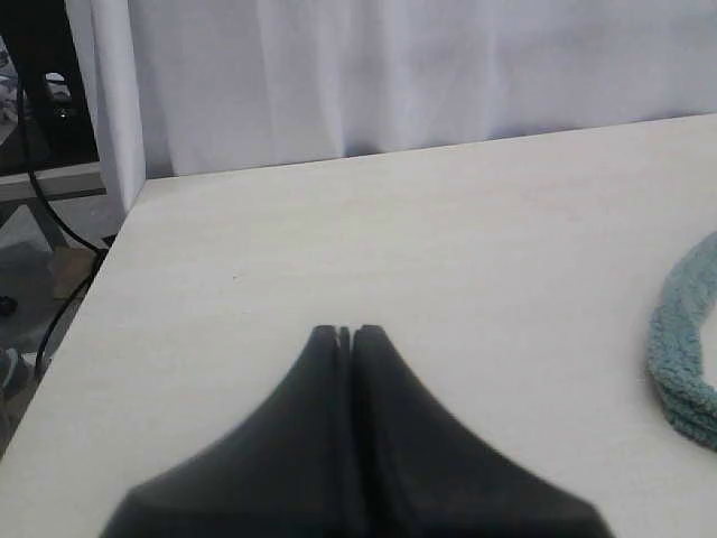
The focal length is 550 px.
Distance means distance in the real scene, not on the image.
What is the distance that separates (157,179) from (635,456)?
582 millimetres

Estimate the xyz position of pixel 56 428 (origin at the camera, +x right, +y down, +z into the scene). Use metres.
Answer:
(-0.195, 0.120, 0.362)

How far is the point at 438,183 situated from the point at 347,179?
0.105 m

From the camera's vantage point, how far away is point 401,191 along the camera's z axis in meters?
0.601

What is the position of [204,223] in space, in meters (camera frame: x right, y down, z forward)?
(-0.159, -0.021, 0.579)

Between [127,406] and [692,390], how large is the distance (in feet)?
1.165

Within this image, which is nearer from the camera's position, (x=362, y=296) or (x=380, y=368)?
(x=380, y=368)

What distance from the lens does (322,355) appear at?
99 mm

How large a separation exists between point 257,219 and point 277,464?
52.3cm

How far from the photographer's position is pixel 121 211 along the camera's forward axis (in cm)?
62.9

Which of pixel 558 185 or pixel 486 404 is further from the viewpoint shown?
pixel 558 185

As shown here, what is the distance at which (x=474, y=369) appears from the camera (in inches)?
14.68

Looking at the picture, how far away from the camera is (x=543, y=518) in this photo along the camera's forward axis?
0.051 m

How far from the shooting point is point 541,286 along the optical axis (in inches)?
17.37

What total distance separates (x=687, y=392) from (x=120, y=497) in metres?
0.332

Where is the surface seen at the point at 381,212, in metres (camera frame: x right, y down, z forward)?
(0.026, -0.033, 0.564)

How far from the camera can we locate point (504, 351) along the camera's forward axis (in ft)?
1.261

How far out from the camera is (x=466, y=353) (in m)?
0.387

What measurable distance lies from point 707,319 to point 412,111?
38.9 cm

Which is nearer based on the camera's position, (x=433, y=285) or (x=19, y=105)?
(x=433, y=285)

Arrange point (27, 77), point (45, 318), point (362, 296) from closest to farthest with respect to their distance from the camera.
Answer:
point (362, 296), point (27, 77), point (45, 318)

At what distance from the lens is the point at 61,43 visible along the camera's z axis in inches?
26.67

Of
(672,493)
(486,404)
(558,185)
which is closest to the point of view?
(672,493)
